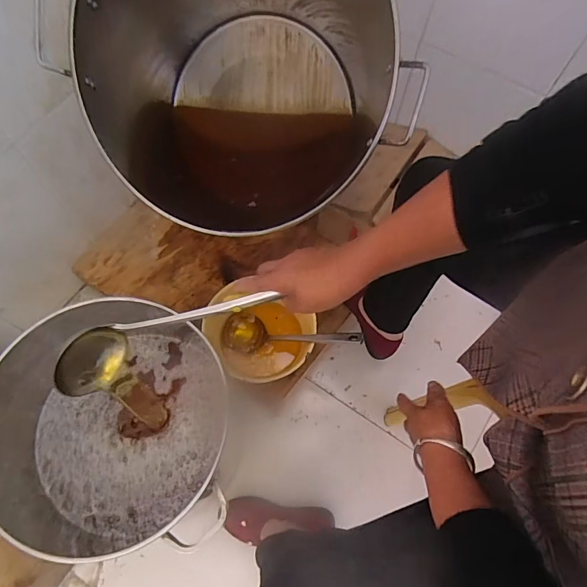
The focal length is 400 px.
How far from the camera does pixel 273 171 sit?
920 mm

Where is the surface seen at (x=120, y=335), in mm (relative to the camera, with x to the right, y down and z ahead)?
(-239, 61, 548)

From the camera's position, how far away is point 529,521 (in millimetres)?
290

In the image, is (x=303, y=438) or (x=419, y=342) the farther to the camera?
(x=419, y=342)

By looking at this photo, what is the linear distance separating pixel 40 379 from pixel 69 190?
1.290 feet

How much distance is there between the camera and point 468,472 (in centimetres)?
34.4

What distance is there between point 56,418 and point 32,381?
0.08 metres

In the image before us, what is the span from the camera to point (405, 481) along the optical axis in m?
0.81

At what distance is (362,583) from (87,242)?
0.88 metres

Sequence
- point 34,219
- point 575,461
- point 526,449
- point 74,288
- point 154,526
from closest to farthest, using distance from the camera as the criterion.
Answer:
point 575,461
point 526,449
point 154,526
point 34,219
point 74,288

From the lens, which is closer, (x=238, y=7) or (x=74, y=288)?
(x=238, y=7)

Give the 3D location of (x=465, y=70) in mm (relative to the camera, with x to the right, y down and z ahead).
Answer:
(344, -440, 877)

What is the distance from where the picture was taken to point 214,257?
0.93 metres

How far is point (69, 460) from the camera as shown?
64.3 centimetres

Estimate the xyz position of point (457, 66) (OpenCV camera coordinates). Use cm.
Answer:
(32.6, -44.4, 86.8)

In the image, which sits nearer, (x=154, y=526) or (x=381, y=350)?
(x=154, y=526)

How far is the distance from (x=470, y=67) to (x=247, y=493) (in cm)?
97.2

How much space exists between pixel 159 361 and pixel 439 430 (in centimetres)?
52.0

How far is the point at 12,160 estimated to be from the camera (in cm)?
70.8

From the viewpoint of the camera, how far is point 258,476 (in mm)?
818

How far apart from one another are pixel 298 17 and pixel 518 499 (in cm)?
96.1

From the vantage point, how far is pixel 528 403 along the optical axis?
1.032 feet

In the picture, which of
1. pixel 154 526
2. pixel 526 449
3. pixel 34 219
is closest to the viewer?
pixel 526 449
